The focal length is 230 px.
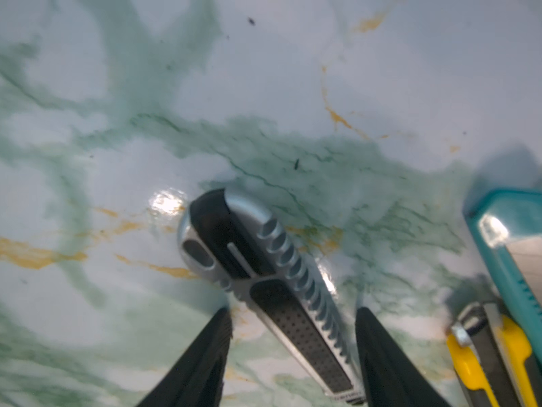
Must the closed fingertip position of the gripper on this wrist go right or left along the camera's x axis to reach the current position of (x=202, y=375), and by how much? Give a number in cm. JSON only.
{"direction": "left", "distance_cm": 2.8}

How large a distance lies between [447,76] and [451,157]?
2.4 centimetres

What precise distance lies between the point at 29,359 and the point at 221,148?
126 millimetres

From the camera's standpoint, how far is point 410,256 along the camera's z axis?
0.086 meters

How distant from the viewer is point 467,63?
2.35 inches

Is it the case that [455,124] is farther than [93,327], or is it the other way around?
[93,327]

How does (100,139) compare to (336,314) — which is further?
(336,314)

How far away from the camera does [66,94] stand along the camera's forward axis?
0.224 ft

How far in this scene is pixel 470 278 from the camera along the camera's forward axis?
9.0cm

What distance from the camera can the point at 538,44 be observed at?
0.057 meters

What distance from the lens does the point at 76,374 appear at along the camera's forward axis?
117 mm

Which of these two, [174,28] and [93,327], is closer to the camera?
[174,28]

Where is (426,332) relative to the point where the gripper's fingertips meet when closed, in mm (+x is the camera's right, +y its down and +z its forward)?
(64, 11, 6)

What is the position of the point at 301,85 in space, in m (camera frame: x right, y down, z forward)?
(0.009, -0.032, 0.064)

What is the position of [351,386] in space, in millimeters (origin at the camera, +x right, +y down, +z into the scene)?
(38, 80, 108)

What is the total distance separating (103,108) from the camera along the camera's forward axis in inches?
2.72

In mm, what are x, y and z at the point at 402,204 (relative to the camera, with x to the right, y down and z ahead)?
(47, 0, 78)

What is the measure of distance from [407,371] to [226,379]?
0.290 ft

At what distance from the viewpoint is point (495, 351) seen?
0.092 meters

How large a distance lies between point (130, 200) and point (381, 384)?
0.099 m

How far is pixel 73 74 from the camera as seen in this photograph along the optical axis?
0.066m

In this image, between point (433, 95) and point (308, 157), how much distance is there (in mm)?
41

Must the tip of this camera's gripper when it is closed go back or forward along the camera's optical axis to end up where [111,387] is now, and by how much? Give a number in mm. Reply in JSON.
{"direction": "forward", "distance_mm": 23}

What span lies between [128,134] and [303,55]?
0.057 metres

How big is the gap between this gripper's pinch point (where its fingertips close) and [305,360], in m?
0.016
